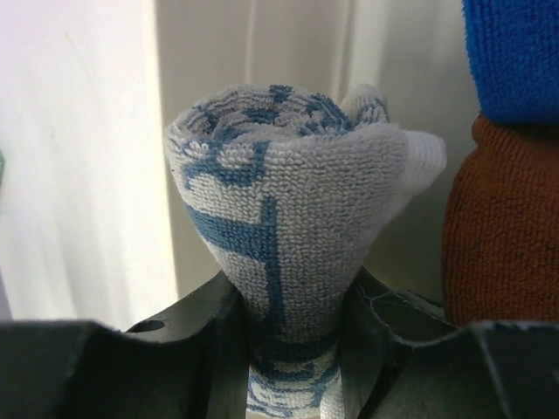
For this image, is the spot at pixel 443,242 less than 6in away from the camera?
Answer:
yes
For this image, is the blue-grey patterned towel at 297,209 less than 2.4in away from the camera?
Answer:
no
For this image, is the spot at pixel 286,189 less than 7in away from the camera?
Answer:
yes
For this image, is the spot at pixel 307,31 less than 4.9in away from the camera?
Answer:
no
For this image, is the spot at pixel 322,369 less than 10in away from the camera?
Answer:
yes
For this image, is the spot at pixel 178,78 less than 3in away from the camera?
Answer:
no
